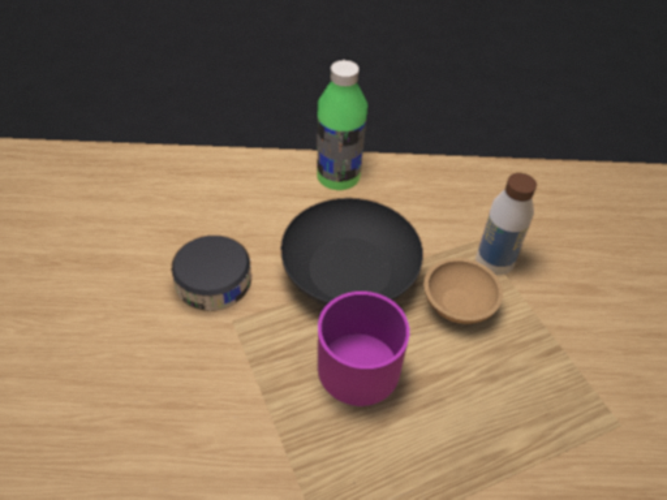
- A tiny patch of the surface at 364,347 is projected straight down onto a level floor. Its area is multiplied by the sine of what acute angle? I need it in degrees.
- Approx. 90 degrees.
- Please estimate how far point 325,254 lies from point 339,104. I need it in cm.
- Approx. 17.1 cm.
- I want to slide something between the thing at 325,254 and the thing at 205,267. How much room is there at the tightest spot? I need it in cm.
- Approx. 3.3 cm.
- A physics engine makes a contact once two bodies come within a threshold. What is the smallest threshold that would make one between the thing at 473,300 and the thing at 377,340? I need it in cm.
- Approx. 5.6 cm.
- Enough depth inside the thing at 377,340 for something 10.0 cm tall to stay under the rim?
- No.
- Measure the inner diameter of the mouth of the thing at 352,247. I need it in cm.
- Approx. 15.4 cm.
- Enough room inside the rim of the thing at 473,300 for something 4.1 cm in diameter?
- Yes.
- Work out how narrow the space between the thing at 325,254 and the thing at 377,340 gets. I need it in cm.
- Approx. 0.6 cm.
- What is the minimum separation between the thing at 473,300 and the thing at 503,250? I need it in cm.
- Approx. 1.7 cm.
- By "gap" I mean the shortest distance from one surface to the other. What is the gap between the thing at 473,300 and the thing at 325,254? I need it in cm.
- Approx. 0.8 cm.
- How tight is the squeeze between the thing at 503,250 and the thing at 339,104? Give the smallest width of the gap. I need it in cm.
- Approx. 17.8 cm.
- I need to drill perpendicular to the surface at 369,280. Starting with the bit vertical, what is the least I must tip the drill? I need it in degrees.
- Approx. 0 degrees.
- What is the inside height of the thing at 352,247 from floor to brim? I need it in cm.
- Approx. 3.5 cm.
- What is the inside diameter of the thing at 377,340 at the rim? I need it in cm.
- Approx. 8.0 cm.
